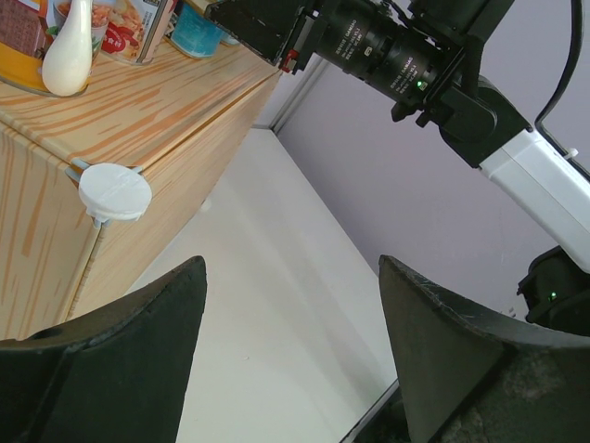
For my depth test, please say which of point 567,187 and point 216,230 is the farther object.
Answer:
Point 216,230
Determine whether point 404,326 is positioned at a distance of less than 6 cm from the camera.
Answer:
Nope
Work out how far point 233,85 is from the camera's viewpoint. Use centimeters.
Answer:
37.5 cm
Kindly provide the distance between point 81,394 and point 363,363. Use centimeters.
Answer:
68.7 cm
